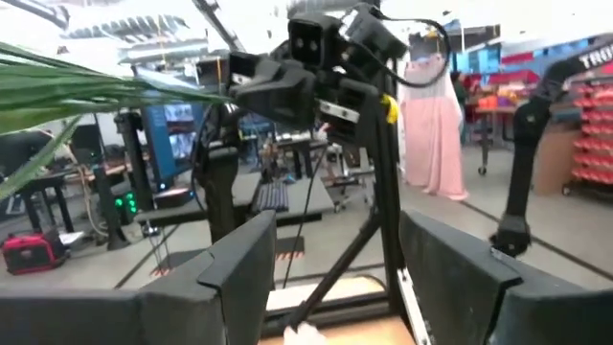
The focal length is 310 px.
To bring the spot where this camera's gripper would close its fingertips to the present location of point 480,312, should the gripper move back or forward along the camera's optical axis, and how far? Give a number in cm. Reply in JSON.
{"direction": "back", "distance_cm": 4.5}

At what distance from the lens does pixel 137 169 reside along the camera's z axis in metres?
1.210

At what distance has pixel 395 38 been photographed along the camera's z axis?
34.4cm

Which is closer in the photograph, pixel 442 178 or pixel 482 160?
pixel 442 178

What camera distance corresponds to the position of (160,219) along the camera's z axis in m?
1.206

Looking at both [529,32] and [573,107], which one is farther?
[529,32]

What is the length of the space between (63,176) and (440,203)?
4.523 metres

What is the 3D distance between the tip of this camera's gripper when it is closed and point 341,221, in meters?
3.534

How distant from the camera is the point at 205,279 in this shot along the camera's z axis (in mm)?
62

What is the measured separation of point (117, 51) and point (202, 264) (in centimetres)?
515.0

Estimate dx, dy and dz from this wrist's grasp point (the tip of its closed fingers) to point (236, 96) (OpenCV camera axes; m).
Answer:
(-0.073, -0.088, 0.158)

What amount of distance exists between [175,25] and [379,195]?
4541 millimetres

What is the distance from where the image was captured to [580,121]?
10.288 ft

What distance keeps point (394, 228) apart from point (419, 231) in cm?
55.0

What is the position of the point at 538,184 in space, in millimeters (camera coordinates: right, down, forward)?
(2562, 98, 3423)

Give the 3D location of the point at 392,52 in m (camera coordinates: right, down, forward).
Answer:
(0.094, -0.139, 0.349)

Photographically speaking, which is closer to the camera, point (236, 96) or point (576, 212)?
point (236, 96)

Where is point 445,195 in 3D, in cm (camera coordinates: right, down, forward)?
(177.2, 26.2, 400.4)

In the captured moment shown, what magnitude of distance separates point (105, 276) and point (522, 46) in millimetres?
6006

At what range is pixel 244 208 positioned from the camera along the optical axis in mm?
1227

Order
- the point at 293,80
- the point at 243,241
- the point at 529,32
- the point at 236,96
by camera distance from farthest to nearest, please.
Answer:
the point at 529,32 > the point at 293,80 > the point at 236,96 > the point at 243,241

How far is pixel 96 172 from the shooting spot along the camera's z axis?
3.649 m

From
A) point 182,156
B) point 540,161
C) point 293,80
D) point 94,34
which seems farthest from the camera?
point 94,34

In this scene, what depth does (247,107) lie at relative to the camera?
0.276m

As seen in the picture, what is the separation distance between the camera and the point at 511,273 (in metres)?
0.063

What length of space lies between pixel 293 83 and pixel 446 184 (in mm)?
4006

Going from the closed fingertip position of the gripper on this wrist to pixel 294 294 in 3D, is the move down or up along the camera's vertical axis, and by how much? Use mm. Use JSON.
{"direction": "down", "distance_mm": 275}
